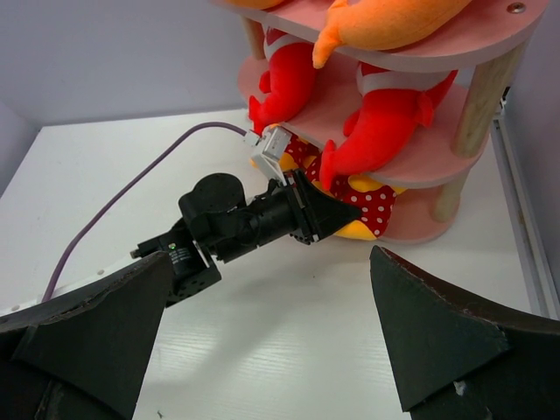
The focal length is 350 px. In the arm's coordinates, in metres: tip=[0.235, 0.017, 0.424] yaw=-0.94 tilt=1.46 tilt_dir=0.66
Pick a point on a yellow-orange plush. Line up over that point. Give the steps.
Yellow-orange plush: pixel (380, 25)
Going straight down, the gripper lands at: (343, 383)
Offset right in the picture ~ 0.074 m
Offset up in the picture ~ 0.175 m
Picture right, in the arm's axes = (cos(yaw), sin(yaw)) = (cos(-0.94), sin(-0.94)) = (0.590, -0.808)
Picture up, in the arm's axes = (-sin(yaw), cos(yaw)) = (0.808, 0.590)
Move = offset right * picture right + offset up * picture up = 0.074 * (0.590, -0.808) + 0.175 * (0.808, 0.590) = (0.185, 0.043) m
Target = tip + move = (0.235, 0.017) + (0.185, 0.043) = (0.420, 0.060) m
Length of the move = sqrt(0.185**2 + 0.043**2) = 0.190 m
Lined up already (within 0.02 m)? 0.190 >= 0.02, so no
